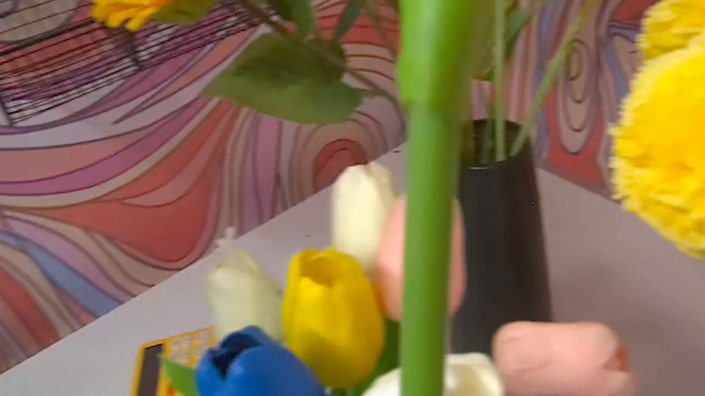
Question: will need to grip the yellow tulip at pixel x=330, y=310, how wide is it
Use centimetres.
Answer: 3.2cm

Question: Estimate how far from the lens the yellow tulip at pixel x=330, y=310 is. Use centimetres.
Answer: 17.4cm

